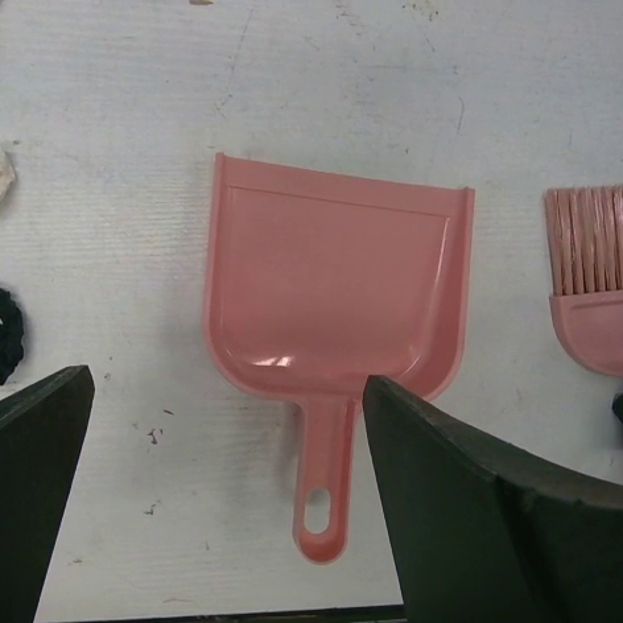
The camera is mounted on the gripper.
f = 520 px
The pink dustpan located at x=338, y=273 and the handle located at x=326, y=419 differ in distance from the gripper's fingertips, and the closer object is the handle.
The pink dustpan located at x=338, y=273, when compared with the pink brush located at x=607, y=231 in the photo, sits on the left.
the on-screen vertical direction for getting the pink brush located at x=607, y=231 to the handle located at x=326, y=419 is down
